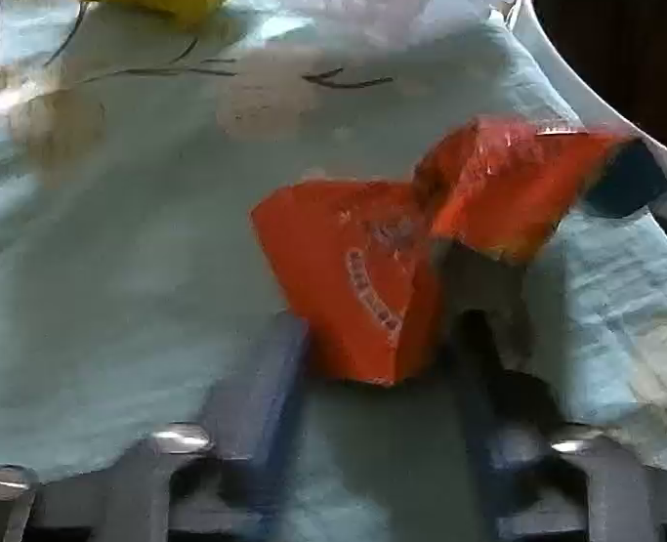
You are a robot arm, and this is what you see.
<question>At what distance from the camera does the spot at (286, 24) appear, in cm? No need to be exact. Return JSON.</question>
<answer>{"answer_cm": 19}</answer>
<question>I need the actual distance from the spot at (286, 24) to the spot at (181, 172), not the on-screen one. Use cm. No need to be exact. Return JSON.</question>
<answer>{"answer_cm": 7}</answer>
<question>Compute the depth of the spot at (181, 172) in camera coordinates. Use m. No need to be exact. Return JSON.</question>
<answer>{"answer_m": 0.15}</answer>
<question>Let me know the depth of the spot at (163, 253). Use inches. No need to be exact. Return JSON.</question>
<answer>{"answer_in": 6}</answer>
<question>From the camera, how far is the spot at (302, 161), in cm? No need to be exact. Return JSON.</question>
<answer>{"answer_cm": 16}</answer>
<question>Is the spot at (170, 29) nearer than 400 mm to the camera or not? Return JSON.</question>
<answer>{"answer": true}</answer>
